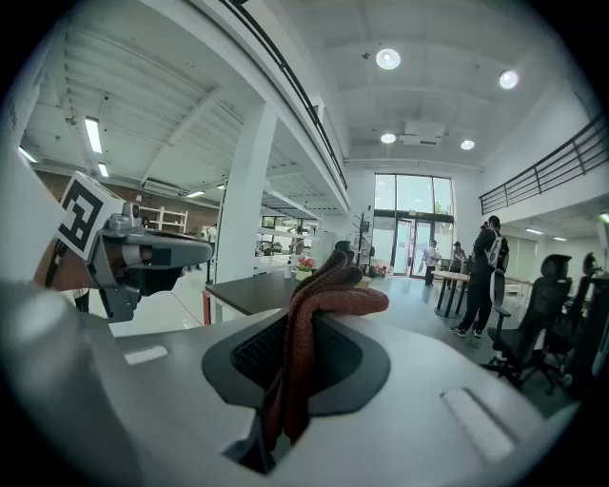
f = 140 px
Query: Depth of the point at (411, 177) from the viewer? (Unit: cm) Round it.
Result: Roughly 498cm.
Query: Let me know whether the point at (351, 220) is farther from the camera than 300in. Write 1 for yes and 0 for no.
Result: 0
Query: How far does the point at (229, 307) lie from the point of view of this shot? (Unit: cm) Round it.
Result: Roughly 58cm.
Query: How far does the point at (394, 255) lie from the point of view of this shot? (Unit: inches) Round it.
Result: Roughly 205in.
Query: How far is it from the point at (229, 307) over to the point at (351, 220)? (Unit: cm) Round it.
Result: Roughly 579cm.
